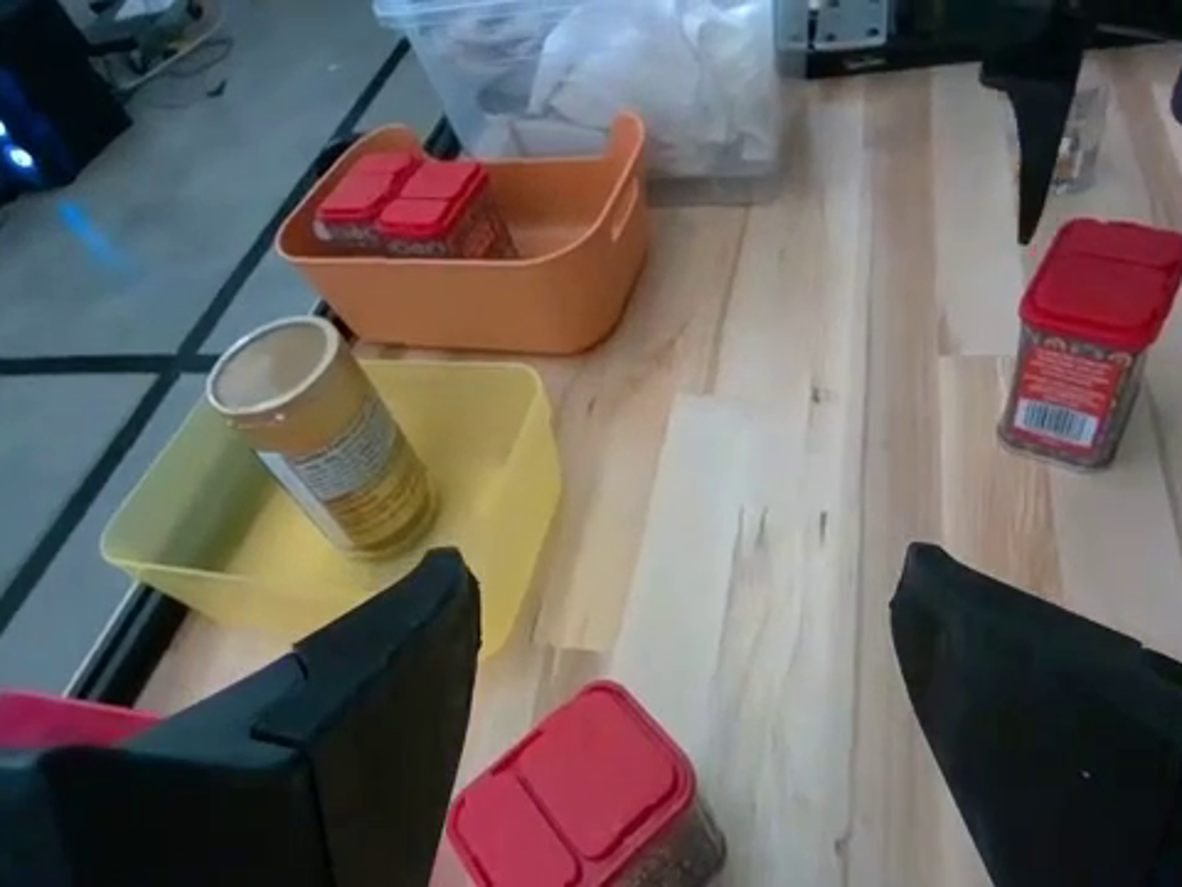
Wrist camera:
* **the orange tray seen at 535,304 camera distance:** 43.3 cm
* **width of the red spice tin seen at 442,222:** 6.4 cm
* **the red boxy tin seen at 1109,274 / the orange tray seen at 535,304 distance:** 26.6 cm
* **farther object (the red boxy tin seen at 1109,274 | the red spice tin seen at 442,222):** the red spice tin
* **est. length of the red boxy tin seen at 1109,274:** 10.0 cm
